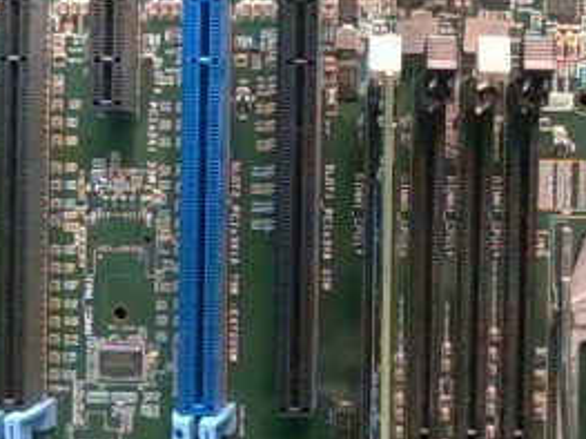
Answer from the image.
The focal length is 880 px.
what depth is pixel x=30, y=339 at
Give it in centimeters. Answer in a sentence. Pixel x=30, y=339 is at a depth of 19.8 centimeters.
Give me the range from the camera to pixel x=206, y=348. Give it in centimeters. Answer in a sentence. Pixel x=206, y=348 has a depth from the camera of 19.1 centimeters.
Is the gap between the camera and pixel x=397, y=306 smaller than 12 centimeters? no
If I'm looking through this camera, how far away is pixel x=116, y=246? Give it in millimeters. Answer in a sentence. The range from the camera to pixel x=116, y=246 is 200 millimeters.
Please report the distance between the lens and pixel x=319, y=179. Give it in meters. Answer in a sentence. From the viewpoint of this photo, pixel x=319, y=179 is 0.192 meters away.
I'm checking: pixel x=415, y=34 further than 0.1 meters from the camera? yes
